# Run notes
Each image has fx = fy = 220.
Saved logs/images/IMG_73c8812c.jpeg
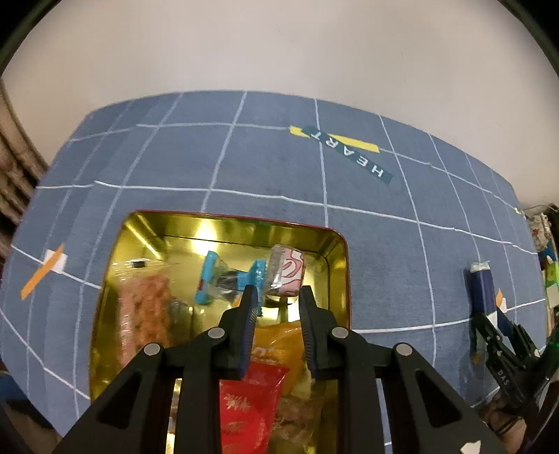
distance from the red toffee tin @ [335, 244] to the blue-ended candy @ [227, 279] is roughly 3 inches
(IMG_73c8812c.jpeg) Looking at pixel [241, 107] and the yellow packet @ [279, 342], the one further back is pixel [241, 107].
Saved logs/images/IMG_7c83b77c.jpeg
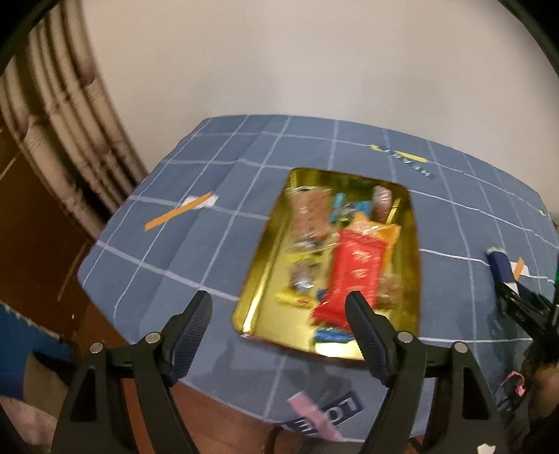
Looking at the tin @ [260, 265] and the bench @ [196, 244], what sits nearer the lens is the tin.
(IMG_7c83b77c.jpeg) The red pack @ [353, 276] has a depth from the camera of 8 inches.
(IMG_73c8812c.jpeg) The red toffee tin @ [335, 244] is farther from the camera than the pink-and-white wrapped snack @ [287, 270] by 1 inch.
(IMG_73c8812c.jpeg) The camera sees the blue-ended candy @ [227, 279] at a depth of 6 inches.
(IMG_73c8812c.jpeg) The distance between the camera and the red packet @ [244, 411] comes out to 4 inches.
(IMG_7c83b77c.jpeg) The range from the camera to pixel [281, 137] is 18 inches.
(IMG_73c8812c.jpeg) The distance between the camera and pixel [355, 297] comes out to 7 inches.
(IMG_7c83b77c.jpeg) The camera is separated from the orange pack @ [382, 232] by 10 inches.
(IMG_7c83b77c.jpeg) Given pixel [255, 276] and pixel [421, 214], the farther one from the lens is pixel [421, 214].
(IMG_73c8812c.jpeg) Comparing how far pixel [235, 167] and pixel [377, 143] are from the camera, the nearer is pixel [235, 167].
